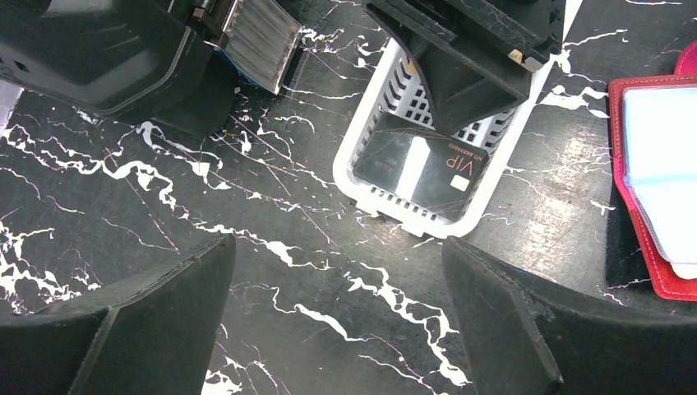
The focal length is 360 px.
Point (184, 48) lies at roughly 21.8 centimetres from the camera.
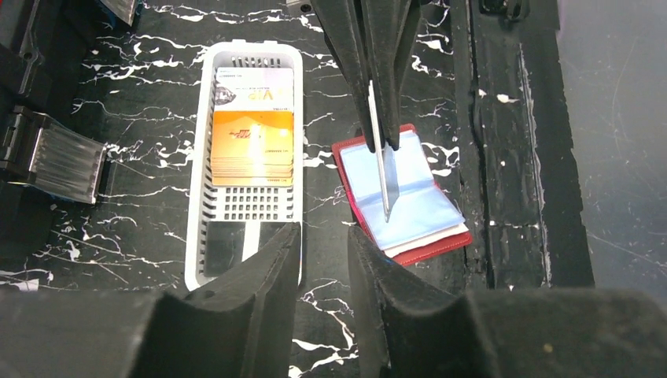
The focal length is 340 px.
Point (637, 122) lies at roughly 44.7 centimetres from the camera.
